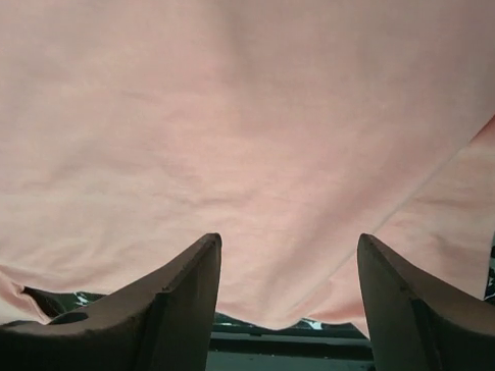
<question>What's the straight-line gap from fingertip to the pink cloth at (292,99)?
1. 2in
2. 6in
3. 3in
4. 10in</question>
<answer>3. 3in</answer>
